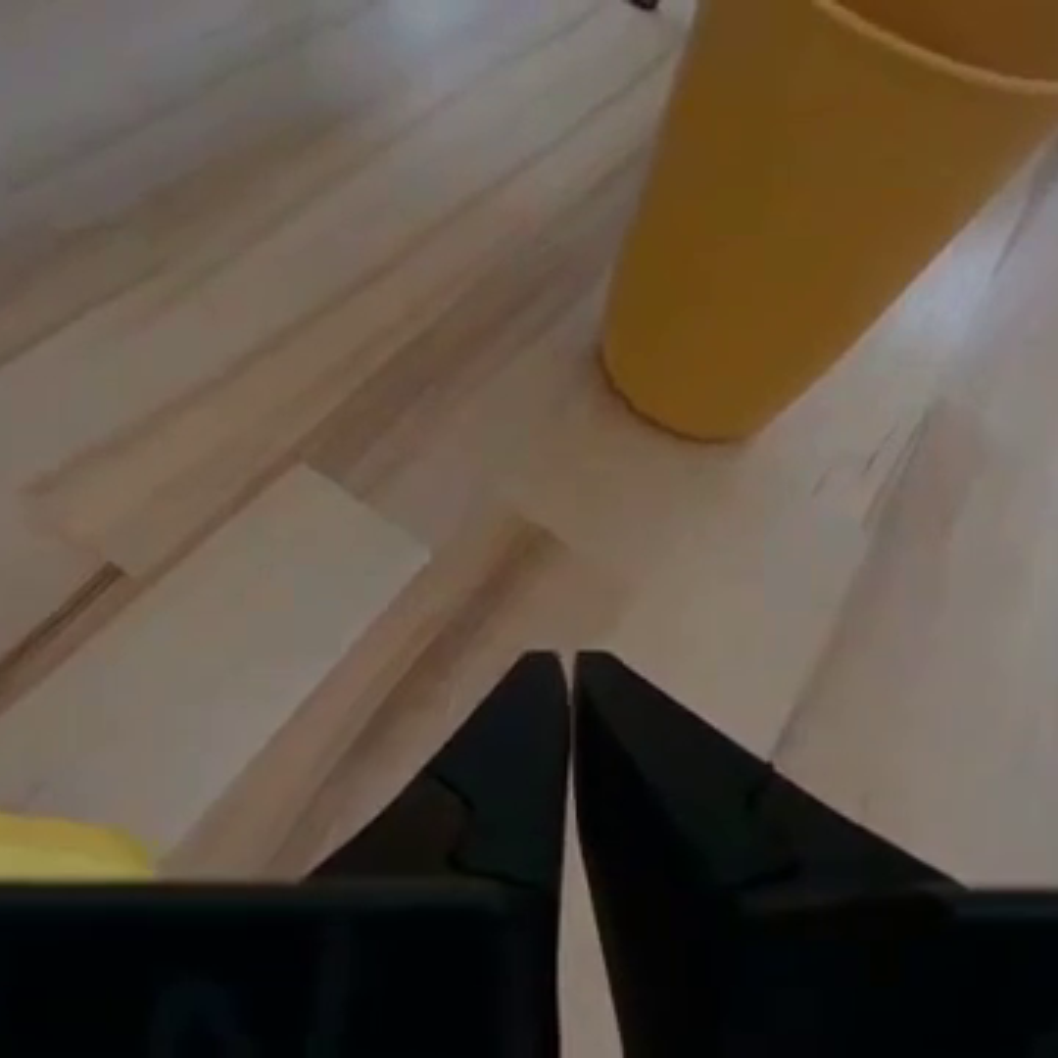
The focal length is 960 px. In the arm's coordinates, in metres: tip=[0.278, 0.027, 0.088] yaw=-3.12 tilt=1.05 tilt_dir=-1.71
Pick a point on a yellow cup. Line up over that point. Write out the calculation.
Yellow cup: pixel (865, 107)
Spot straight below the gripper: (404, 941)
Gap right in the picture: about 0.059 m
Gap up in the picture: about 0.126 m
Picture right, in the arm's axes = (cos(yaw), sin(yaw)) = (cos(-3.12), sin(-3.12)) = (-1.000, -0.022)
Picture up, in the arm's axes = (-sin(yaw), cos(yaw)) = (0.022, -1.000)
Move = gap right * picture right + gap up * picture up = 0.059 * (-1.000, -0.022) + 0.126 * (0.022, -1.000) = (-0.056, -0.127) m
Target = tip + move = (0.278, 0.027) + (-0.056, -0.127) = (0.222, -0.100) m
Distance to move = sqrt((-0.056)^2 + (-0.127)^2) = 0.139 m
Already lined up (within 0.02 m)? 0.139 >= 0.02, so no
